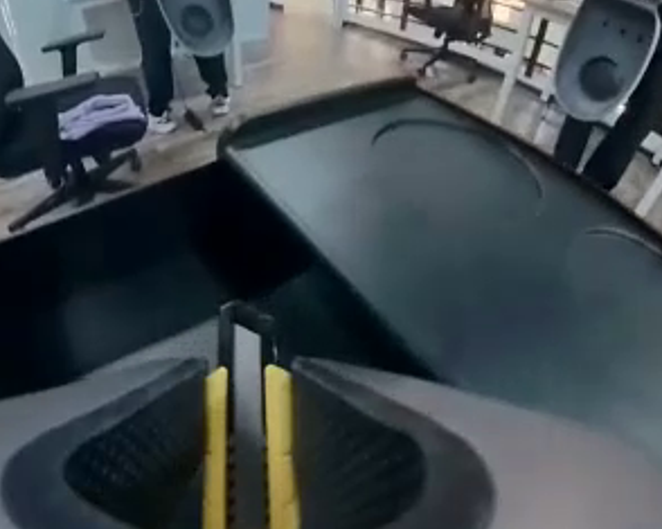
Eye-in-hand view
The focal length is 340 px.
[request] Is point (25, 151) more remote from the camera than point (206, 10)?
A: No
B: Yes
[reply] A: No
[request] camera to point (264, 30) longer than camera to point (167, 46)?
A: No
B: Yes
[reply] B: Yes
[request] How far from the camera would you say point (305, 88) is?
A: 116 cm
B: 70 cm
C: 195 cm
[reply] C: 195 cm
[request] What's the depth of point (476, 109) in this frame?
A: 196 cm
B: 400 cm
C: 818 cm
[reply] A: 196 cm
